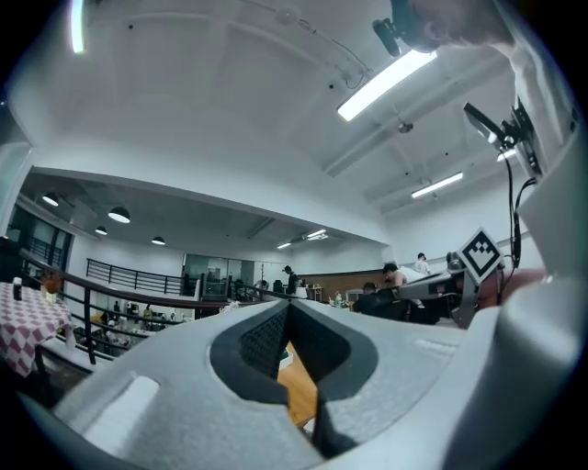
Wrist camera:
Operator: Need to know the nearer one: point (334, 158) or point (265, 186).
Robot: Point (265, 186).
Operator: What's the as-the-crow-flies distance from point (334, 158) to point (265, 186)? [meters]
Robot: 1.77 meters.
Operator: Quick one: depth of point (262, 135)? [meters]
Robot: 2.14 meters.
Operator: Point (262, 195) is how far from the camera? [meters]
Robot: 1.85 meters.
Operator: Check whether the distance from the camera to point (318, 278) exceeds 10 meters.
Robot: No.
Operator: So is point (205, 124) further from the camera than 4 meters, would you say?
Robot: No.
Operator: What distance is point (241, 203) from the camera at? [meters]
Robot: 1.66 meters.
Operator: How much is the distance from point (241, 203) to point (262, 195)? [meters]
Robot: 0.33 meters.
